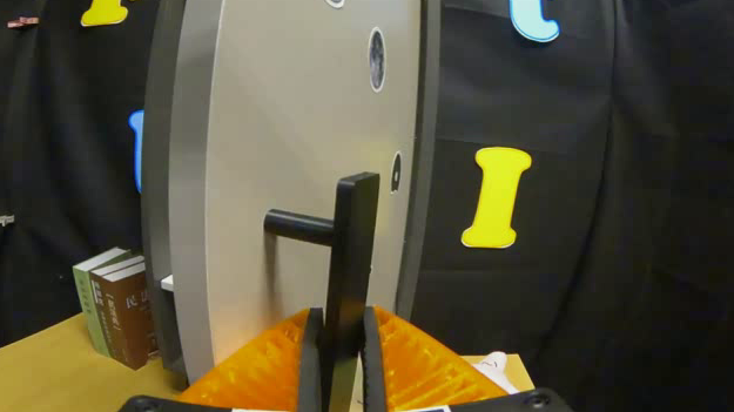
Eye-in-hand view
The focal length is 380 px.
**Question:** Work out how far point 107,89 is from the camera's viewpoint.
**Answer:** 0.768 m

**Question:** Compute the depth of point 439,254 in camera coordinates.
**Answer:** 1.012 m

**Question:** Depth to point 74,62, please.
**Answer:** 0.745 m

**Question:** camera distance: point 92,11 less than point 54,168? True or false?
**Answer:** True

**Question:** Based on this photo, what's the distance between point 439,254 and point 578,135?
**Answer:** 0.527 m

**Question:** Distance between point 54,168 and point 511,211 please
**Answer:** 1.282 m

**Question:** Estimate the distance between the camera and point 578,135.
**Answer:** 0.923 m

